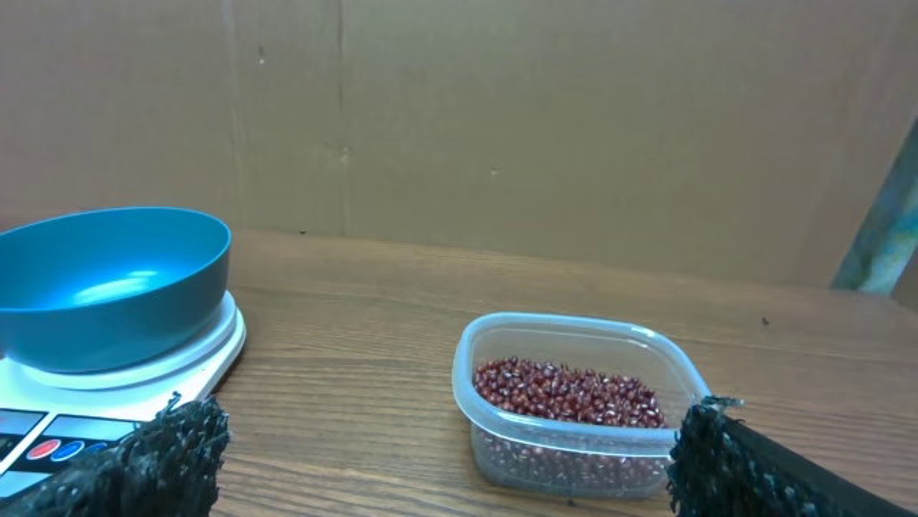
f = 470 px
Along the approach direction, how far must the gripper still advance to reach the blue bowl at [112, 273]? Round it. Approximately 28cm.
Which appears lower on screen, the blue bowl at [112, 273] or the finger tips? In the 2D image, the finger tips appear lower than the blue bowl at [112, 273].
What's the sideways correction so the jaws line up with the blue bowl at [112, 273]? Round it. 30cm to the left or so.
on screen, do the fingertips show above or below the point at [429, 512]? The fingertips appear above the point at [429, 512] in the picture.
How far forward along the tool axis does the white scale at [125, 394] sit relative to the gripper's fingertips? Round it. The white scale at [125, 394]: 17cm.
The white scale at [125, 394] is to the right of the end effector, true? no
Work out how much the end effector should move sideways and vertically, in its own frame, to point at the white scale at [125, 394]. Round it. Go 22cm to the left and 14cm down.
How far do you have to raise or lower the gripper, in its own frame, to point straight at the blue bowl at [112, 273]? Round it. You'd move 11cm down.
